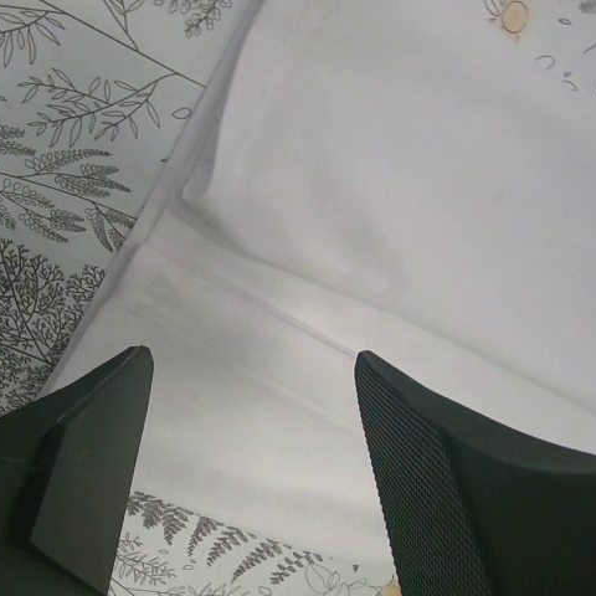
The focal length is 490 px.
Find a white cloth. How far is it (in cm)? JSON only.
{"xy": [389, 174], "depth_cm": 18.9}
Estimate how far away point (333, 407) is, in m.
0.222
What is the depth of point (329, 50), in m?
0.170
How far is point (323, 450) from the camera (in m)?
0.229
